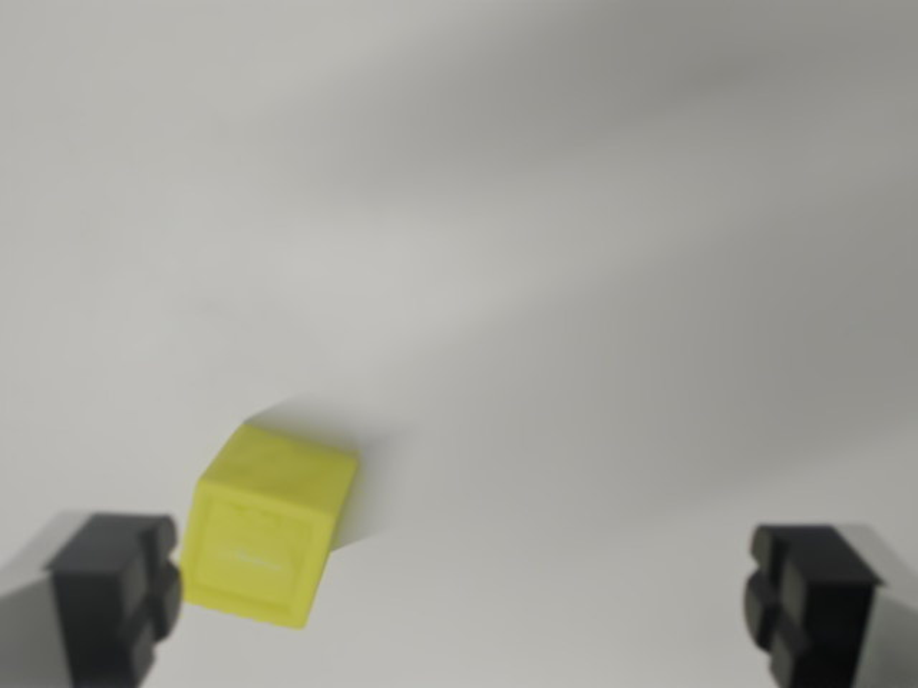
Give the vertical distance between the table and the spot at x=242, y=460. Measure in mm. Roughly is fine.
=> About 28 millimeters.
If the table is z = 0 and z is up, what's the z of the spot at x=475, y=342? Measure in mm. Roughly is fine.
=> About 0 millimeters.
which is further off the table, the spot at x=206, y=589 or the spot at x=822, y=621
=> The spot at x=822, y=621.
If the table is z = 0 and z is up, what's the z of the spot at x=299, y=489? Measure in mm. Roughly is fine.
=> About 37 millimeters.
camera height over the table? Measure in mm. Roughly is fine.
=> About 302 millimeters.
